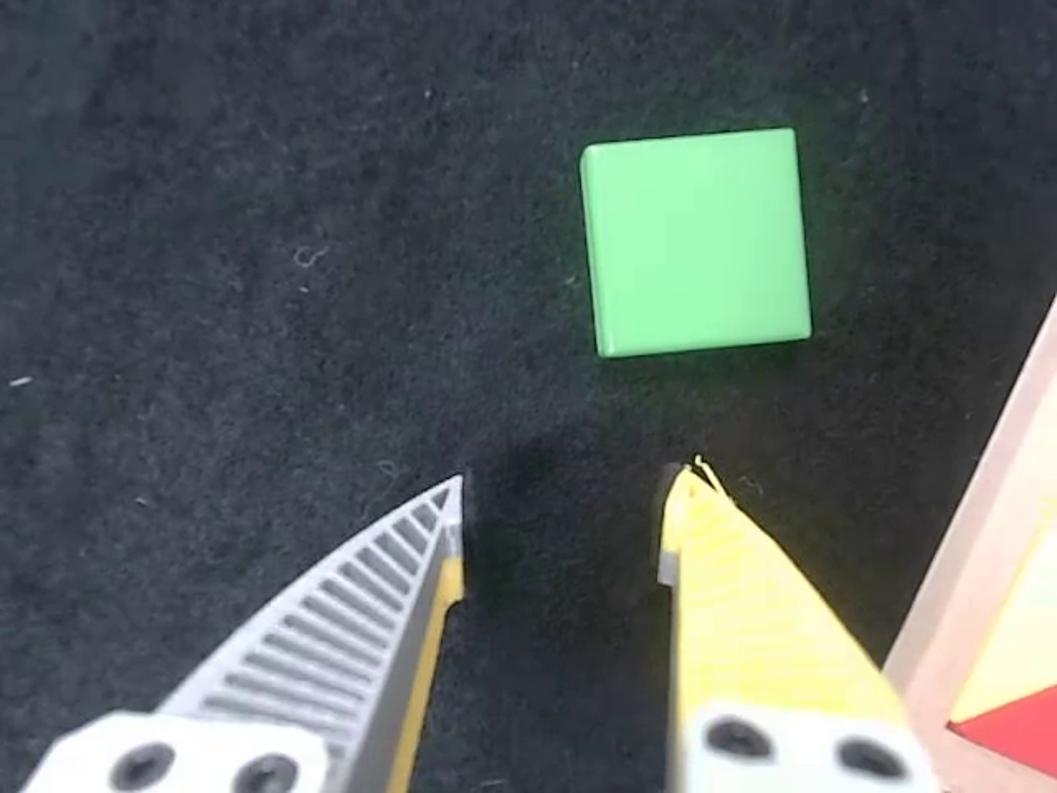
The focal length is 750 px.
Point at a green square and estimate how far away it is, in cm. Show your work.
Position in the image: (692, 238)
Edges: (586, 252), (803, 233)
Span in the image = √((803 − 586)² + (252 − 233)²) = 218 px
Physical span ≈ 3.6 cm
Distance = focal length × physical span / span in the image = 750 × 3.6 / 218 = 12.4 cm
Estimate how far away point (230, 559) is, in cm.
13.4
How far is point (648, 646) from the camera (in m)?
0.137
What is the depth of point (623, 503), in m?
0.136
